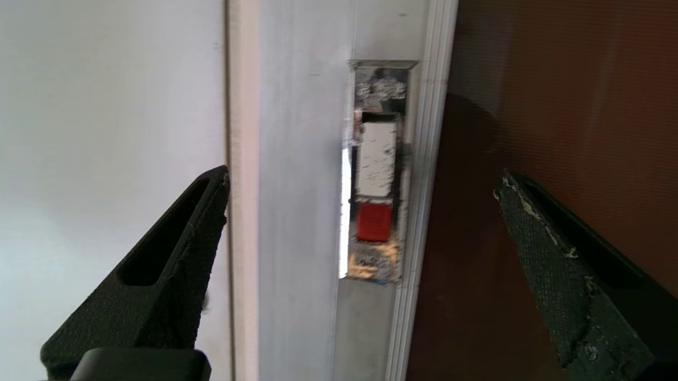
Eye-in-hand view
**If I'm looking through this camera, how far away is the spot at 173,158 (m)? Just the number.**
0.400

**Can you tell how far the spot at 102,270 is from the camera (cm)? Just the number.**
46.0

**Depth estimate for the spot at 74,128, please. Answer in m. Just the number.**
0.417

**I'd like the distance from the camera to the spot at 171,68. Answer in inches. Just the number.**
14.7

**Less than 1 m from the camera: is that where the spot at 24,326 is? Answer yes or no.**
Yes

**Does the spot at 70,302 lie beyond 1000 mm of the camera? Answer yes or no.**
No

